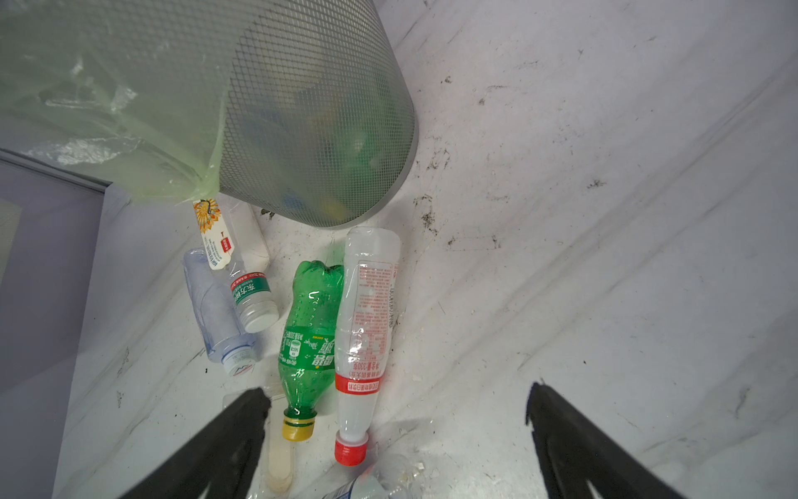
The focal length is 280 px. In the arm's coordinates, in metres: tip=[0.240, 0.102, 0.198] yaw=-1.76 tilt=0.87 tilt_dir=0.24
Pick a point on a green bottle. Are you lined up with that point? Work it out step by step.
Green bottle: at (309, 337)
Going straight down, the gripper lands at: (486, 363)
Gap right in the image ≈ -0.156 m
Gap up in the image ≈ 0.020 m
Image right, in the arm's axes = (cos(yaw), sin(yaw)) = (cos(-1.76), sin(-1.76)) = (-0.188, -0.982)
Image up, in the arm's axes = (-sin(yaw), cos(yaw)) = (0.982, -0.188)
Move = gap right × image right + gap up × image up = -0.156 × (-0.188, -0.982) + 0.020 × (0.982, -0.188) = (0.049, 0.149) m
New position = tip + move = (0.240, 0.102) + (0.049, 0.149) = (0.289, 0.251) m
Length of the move = √(0.049² + 0.149²) = 0.157 m
Lined up (within 0.02 m)? 0.157 ≥ 0.02, so no
